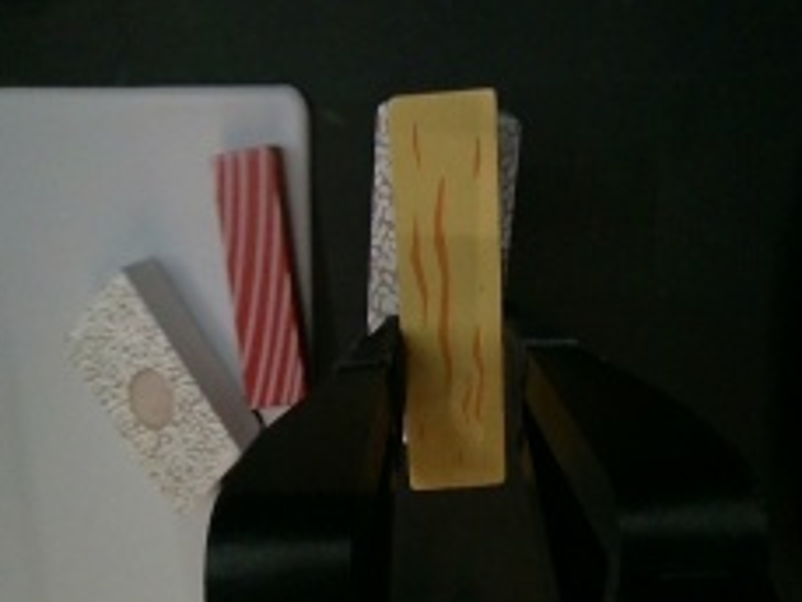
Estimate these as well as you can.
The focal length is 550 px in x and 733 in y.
| the white cutting board range from camera | 0.26 m. |
